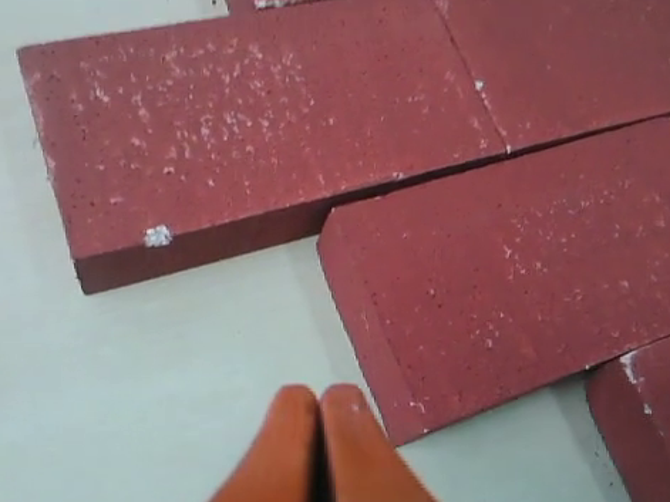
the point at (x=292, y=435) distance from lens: 0.096 m
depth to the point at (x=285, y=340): 0.376 m
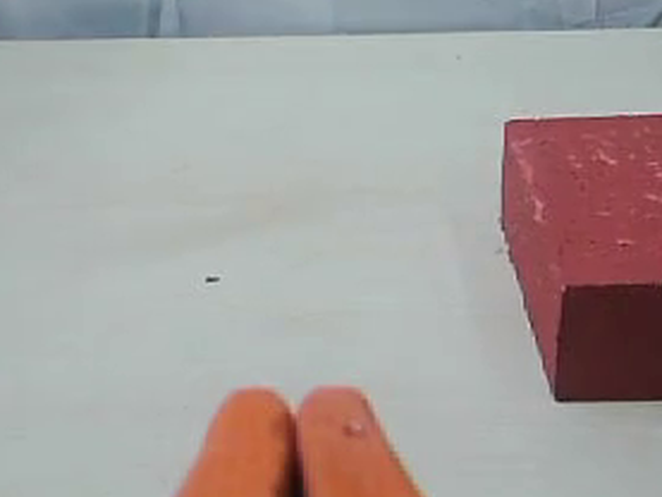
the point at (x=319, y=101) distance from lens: 0.613 m
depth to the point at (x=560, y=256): 0.403 m
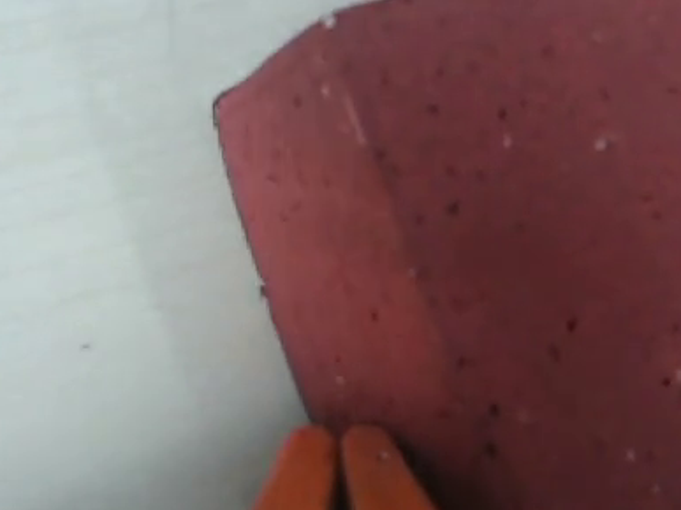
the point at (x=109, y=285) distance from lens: 0.132 m
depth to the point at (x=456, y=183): 0.103 m
